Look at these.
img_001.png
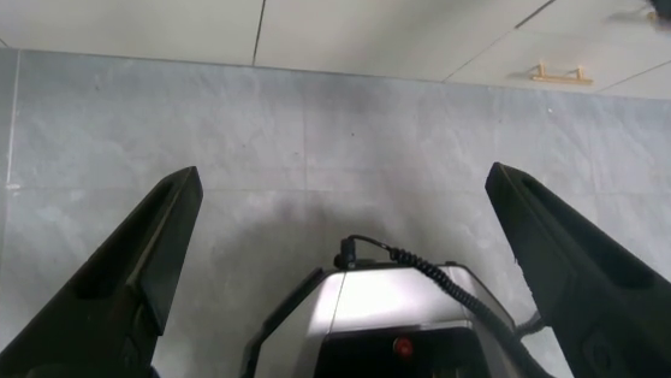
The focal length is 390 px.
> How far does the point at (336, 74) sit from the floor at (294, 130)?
Roughly 0.167 metres.
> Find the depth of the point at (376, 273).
Roughly 0.571 metres.
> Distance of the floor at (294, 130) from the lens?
Roughly 0.825 metres.
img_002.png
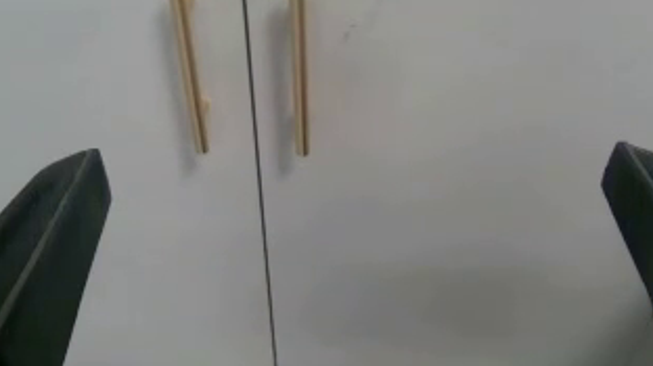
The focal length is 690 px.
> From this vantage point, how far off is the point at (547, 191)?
Roughly 0.594 metres.
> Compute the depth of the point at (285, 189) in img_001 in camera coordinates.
Roughly 0.803 metres.
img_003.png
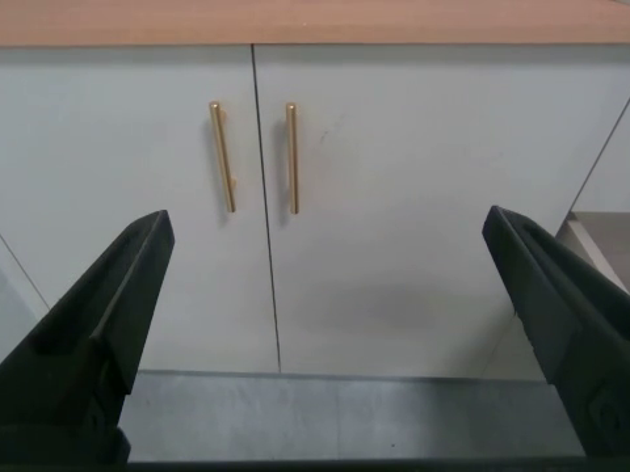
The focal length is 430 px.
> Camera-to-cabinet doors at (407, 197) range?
Roughly 0.548 metres.
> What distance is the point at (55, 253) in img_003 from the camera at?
Roughly 0.605 metres.
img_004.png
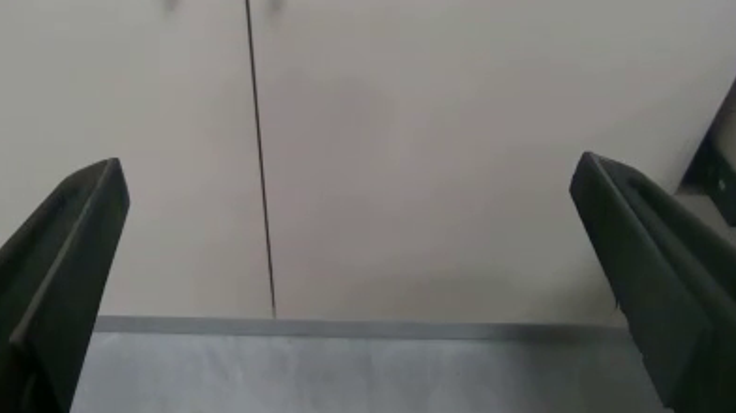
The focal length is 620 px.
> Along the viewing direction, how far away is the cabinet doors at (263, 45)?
Roughly 0.477 metres.
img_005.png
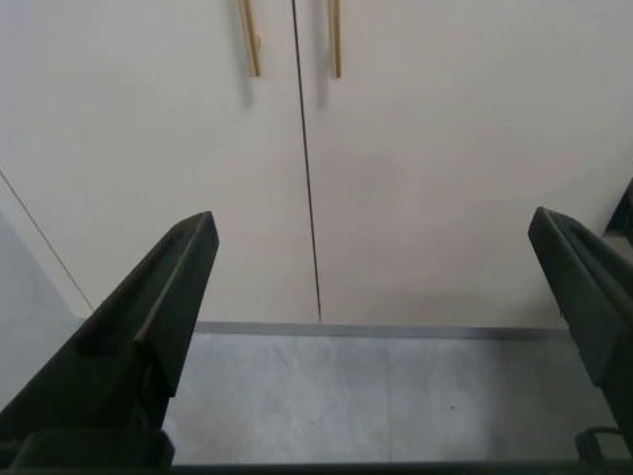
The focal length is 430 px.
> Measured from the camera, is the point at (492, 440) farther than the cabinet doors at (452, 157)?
Yep.
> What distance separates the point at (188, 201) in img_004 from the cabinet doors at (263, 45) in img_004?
Roughly 0.186 metres.
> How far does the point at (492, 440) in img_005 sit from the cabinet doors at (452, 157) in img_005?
Roughly 0.461 metres.
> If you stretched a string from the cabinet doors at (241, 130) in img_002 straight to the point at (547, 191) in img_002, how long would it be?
Roughly 0.267 metres.
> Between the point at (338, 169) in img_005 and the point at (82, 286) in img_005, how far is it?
Roughly 0.456 metres.
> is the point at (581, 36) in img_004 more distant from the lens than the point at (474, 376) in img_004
Nope.
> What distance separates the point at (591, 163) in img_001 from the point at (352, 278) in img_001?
Roughly 0.836 metres.
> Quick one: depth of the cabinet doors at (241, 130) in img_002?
Roughly 0.546 metres.
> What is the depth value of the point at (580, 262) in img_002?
Roughly 0.655 metres.
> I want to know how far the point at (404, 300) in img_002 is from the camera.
Roughly 0.693 metres.
